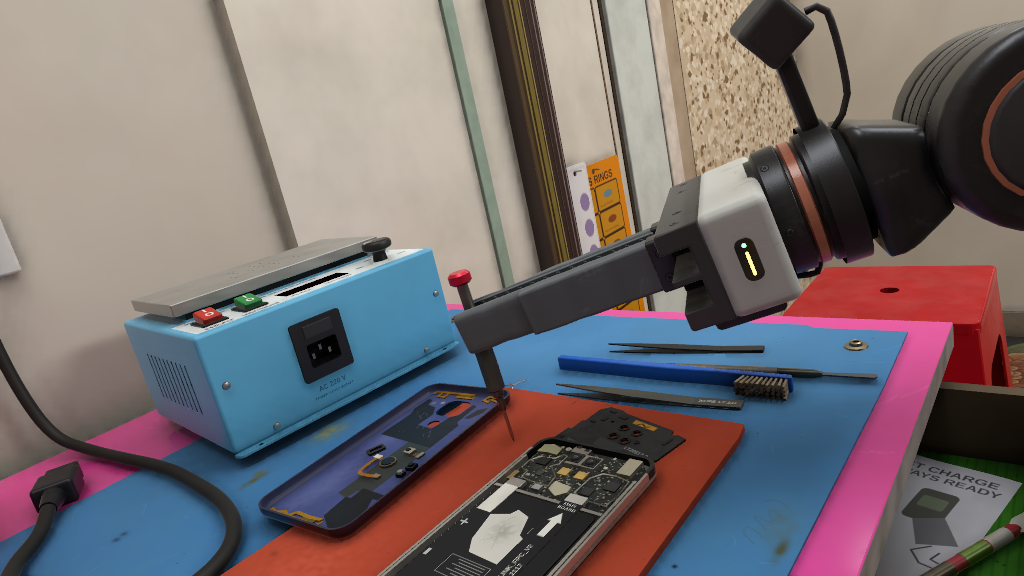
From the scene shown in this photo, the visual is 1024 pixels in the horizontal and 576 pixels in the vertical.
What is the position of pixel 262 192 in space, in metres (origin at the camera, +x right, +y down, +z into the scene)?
(-0.287, -0.110, 0.751)

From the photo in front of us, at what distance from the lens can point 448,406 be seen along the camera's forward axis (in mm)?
491

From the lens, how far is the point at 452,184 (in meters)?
0.952

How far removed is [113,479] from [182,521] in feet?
0.431

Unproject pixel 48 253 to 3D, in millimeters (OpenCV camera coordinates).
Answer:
(-422, -31, 595)

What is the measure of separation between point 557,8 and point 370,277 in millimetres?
797

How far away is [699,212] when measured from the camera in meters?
0.283

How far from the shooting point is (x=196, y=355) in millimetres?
445

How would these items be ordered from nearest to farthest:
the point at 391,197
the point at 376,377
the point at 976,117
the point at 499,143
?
the point at 976,117 → the point at 376,377 → the point at 391,197 → the point at 499,143

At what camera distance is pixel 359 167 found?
2.716ft

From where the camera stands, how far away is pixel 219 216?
713mm

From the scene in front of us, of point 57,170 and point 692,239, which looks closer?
point 692,239

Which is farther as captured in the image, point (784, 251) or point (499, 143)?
point (499, 143)

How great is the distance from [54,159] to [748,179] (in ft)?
1.998

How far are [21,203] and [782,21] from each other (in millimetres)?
629

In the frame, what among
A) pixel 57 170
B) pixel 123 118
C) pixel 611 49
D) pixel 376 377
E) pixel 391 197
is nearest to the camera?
pixel 376 377

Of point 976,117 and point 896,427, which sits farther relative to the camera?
point 896,427

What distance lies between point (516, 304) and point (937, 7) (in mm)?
2057

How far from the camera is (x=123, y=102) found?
2.101 feet

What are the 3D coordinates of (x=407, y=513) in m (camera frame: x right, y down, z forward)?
(-0.057, 0.123, 0.355)

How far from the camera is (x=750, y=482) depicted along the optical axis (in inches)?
12.82

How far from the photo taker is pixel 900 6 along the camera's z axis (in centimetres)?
188.5

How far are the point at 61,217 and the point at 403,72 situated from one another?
448 millimetres
